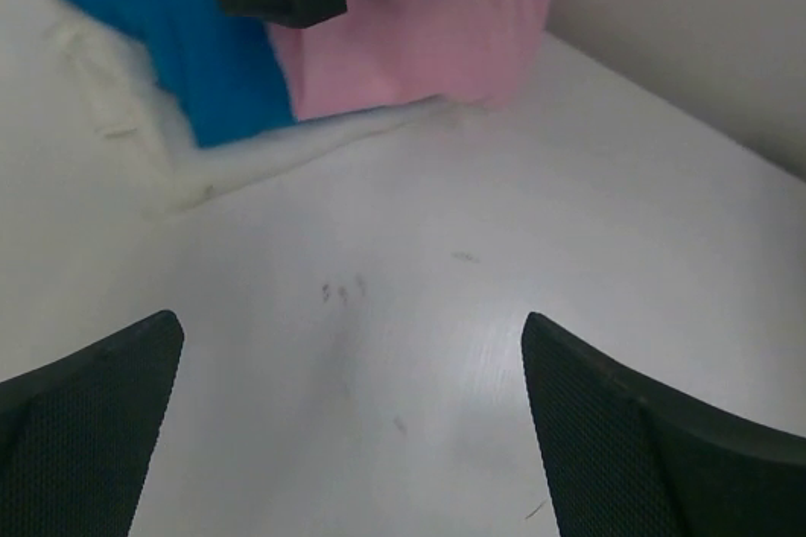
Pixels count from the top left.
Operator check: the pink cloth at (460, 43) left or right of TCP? right
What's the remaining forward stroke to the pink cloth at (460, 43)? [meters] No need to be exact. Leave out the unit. 0.23
